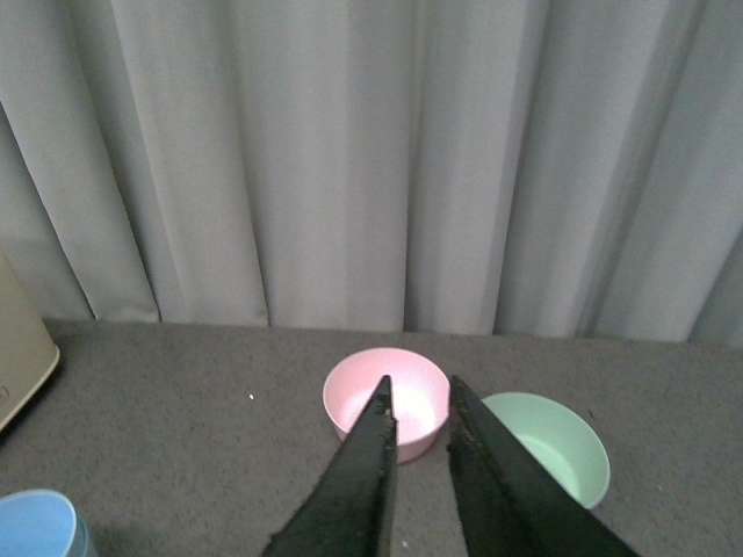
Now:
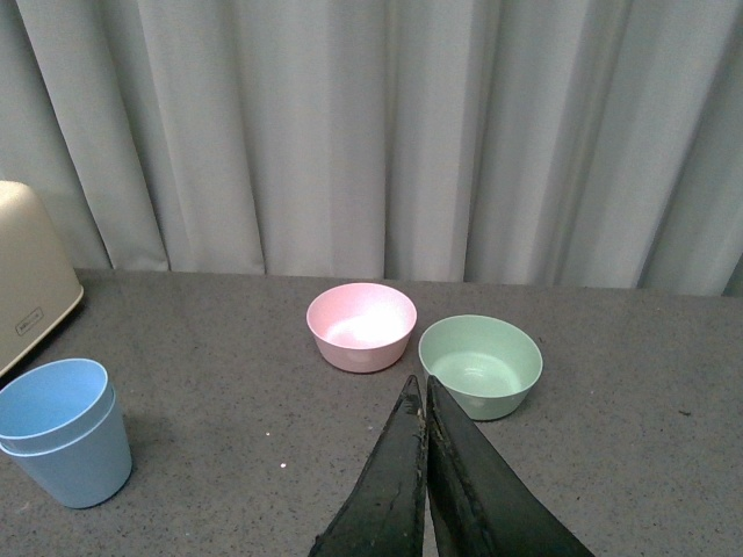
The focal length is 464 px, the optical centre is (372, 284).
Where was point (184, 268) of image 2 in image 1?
[176, 319]
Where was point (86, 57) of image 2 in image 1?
[56, 89]
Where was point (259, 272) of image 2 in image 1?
[262, 323]
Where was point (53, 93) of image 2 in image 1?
[18, 131]
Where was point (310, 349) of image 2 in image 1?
[326, 430]
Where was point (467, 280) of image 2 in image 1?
[495, 328]
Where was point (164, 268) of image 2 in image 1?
[154, 319]
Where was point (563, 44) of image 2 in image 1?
[624, 75]
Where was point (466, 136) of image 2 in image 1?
[505, 178]
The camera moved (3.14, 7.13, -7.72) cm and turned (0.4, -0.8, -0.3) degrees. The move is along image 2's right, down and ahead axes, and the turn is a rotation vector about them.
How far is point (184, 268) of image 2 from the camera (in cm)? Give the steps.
Same point in image 1: (176, 319)
Lens distortion: small
Corrected for the turn = (176, 319) rotated by (-0.4, 0.8, 0.3) degrees = (183, 321)
Disparity in y = 321 − 268 = 53 px
Pixels from centre = 321 − 284 = 37 px
Depth = (focal length × move down − pixels from centre × move ahead) ÷ disparity = (464 × 7.13 − 37 × (-7.72)) ÷ 53 = (3308.32 − (-285.64)) ÷ 53 = 3593.96 ÷ 53 = 67.8 cm
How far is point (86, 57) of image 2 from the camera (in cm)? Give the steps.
Same point in image 1: (56, 89)
Lens distortion: small
Corrected for the turn = (56, 89) rotated by (-0.4, 0.8, 0.3) degrees = (67, 93)
Disparity in y = 93 − 57 = 36 px
Pixels from centre = 93 − 284 = -191 px
Depth = (focal length × move down − pixels from centre × move ahead) ÷ disparity = (464 × 7.13 − (-191) × (-7.72)) ÷ 36 = (3308.32 − 1474.52) ÷ 36 = 1833.8 ÷ 36 = 50.9 cm
